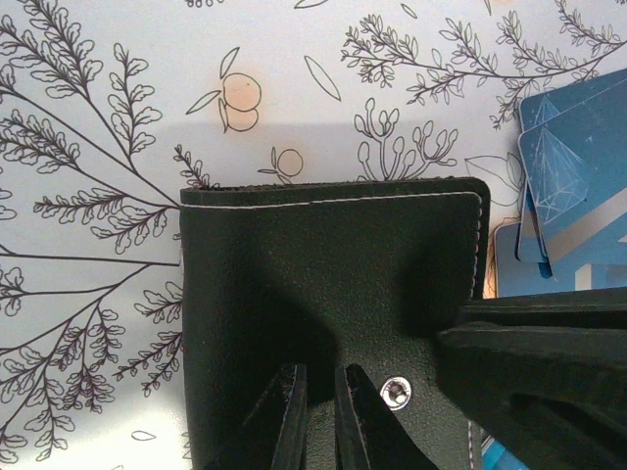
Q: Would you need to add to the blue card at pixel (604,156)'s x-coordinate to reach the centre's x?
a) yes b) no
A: b) no
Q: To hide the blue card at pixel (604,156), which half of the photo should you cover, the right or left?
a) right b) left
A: a) right
